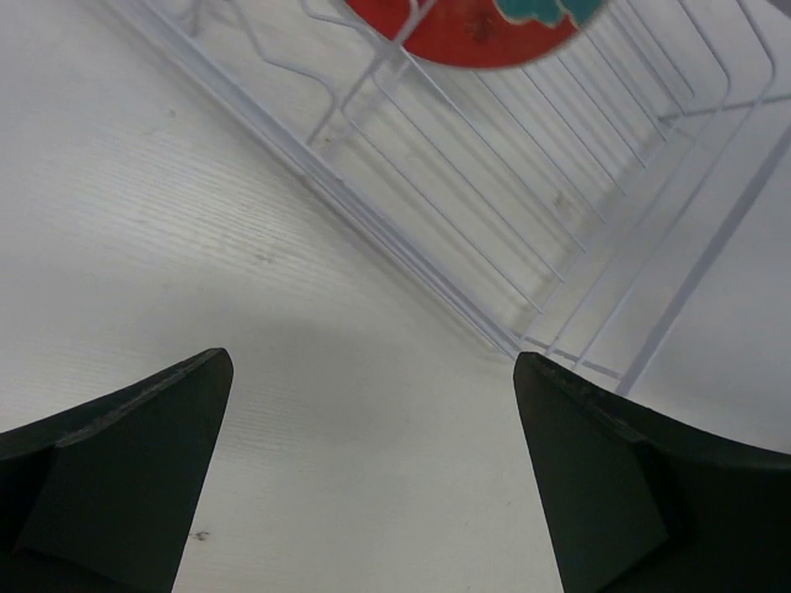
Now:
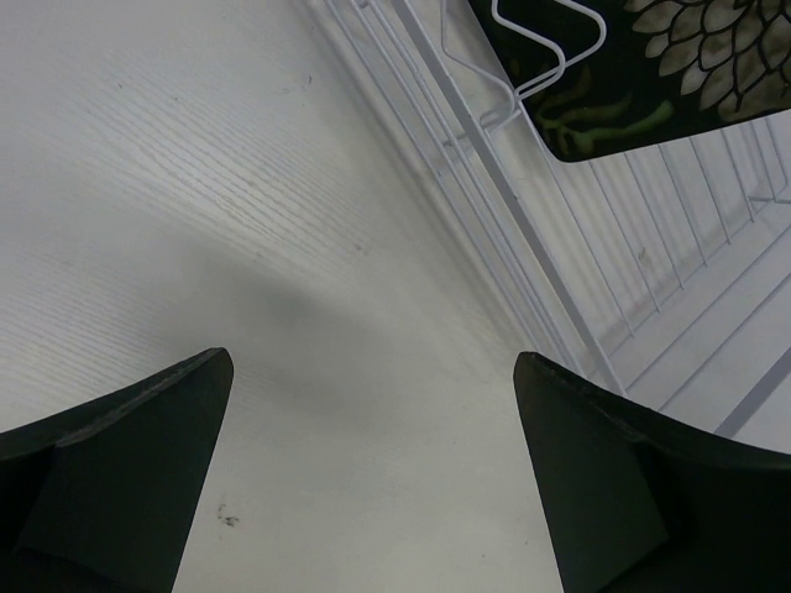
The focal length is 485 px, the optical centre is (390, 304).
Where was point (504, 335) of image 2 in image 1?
[431, 308]
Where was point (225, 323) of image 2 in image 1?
[148, 355]
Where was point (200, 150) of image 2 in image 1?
[84, 203]
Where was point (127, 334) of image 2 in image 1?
[59, 384]
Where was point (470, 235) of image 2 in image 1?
[369, 221]
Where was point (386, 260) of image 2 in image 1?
[290, 263]
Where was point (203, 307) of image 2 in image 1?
[123, 345]
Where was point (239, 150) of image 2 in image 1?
[121, 195]
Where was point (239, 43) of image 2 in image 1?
[95, 98]
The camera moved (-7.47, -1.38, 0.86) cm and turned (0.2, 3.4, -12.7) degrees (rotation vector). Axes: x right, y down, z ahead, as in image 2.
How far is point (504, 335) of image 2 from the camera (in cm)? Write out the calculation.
In image 1: (431, 308)
Lens distortion: small
Corrected for the turn = (431, 308) rotated by (-0.2, -3.4, 12.7) degrees = (400, 315)
Disparity in x = 400 − 504 = -104 px
Pixels from centre = 400 − 390 = 10 px
Depth = (focal length × move right − pixels from centre × move ahead) / disparity = (485 × (-7.47) − 10 × 0.86) / (-104) = (-3622.95 − 8.6) / (-104) = -3631.55 / (-104) = 34.9 cm
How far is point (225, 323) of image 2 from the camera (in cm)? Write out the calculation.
In image 1: (148, 355)
Lens distortion: small
Corrected for the turn = (148, 355) rotated by (-0.2, -3.4, 12.7) degrees = (105, 299)
Disparity in x = 105 − 225 = -120 px
Pixels from centre = 105 − 390 = -285 px
Depth = (focal length × move right − pixels from centre × move ahead) / disparity = (485 × (-7.47) − (-285) × 0.86) / (-120) = (-3622.95 − (-245.1)) / (-120) = -3377.85 / (-120) = 28.1 cm
